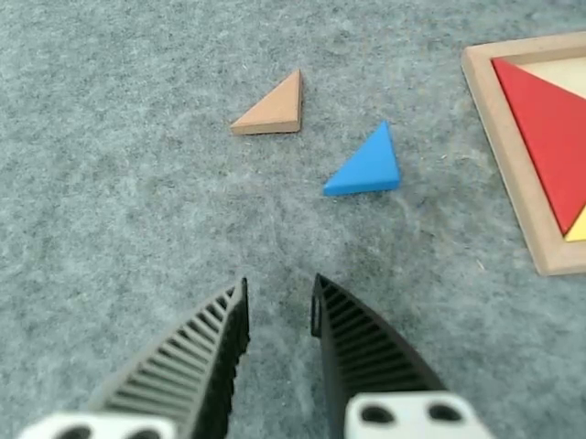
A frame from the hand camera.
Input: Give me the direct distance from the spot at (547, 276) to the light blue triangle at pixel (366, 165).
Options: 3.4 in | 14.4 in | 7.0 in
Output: 3.4 in
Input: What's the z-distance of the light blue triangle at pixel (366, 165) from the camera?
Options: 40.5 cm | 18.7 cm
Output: 18.7 cm
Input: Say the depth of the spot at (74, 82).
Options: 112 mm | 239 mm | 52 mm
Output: 239 mm
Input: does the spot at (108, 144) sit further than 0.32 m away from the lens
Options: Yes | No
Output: No
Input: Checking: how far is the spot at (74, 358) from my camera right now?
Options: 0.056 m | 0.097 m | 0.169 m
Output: 0.169 m
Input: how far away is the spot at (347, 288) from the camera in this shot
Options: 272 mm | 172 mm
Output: 172 mm
